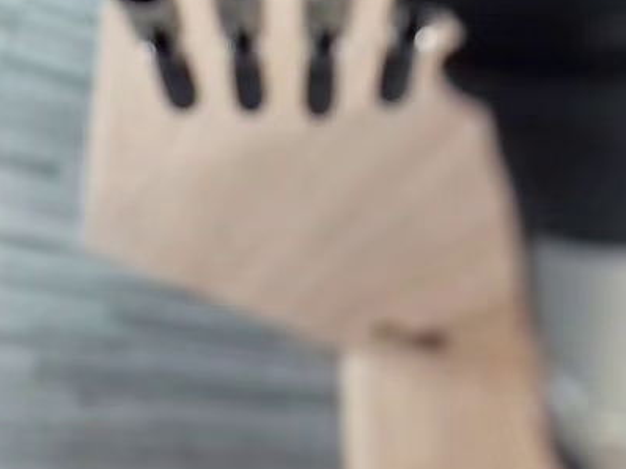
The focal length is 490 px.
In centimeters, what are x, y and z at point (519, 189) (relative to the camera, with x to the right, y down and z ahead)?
(2.9, -0.6, 7.2)

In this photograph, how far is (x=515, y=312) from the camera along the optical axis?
0.554 m

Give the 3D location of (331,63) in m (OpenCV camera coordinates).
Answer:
(0.005, -0.048, 0.150)

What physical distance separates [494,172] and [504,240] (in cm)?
8.8

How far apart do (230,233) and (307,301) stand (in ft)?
0.510

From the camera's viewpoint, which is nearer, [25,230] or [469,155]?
[469,155]

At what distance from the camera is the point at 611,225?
0.210ft

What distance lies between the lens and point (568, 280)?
0.235 ft

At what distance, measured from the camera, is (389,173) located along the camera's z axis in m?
0.403

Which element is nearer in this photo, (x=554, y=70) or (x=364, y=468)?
(x=554, y=70)

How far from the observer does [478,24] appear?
0.063 metres

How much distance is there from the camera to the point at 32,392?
49.3cm

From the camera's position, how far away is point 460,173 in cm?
38.1

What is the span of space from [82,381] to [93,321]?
0.068 metres

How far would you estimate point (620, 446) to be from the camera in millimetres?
78

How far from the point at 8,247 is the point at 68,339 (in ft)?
0.384

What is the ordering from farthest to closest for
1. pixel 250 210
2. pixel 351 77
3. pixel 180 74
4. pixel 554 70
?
1. pixel 250 210
2. pixel 351 77
3. pixel 180 74
4. pixel 554 70

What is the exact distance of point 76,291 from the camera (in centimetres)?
54.7

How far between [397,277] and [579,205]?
1.577 feet

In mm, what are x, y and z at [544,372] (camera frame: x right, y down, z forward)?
(41, 24, 85)

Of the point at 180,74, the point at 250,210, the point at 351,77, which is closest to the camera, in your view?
the point at 180,74

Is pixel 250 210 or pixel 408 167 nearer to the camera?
pixel 408 167

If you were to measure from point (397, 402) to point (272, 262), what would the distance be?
27.2cm
